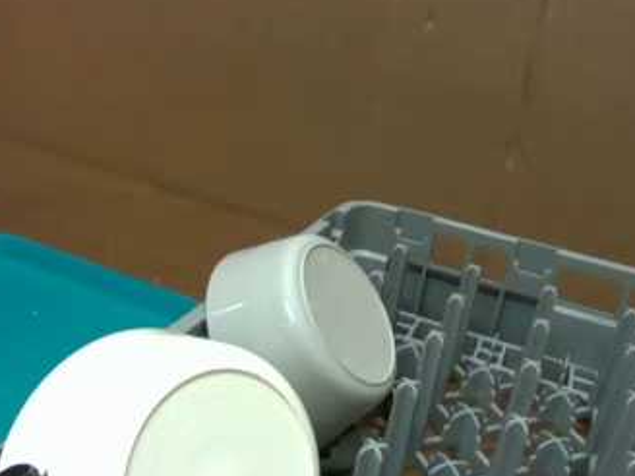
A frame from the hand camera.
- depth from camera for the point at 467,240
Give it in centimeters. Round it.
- about 48 centimeters
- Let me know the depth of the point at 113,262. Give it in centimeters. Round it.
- about 58 centimeters
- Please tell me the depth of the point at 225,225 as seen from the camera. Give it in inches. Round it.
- about 28 inches
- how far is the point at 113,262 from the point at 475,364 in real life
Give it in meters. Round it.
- about 0.34 meters
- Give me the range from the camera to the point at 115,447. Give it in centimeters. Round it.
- about 19 centimeters
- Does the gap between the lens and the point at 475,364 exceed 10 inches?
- yes
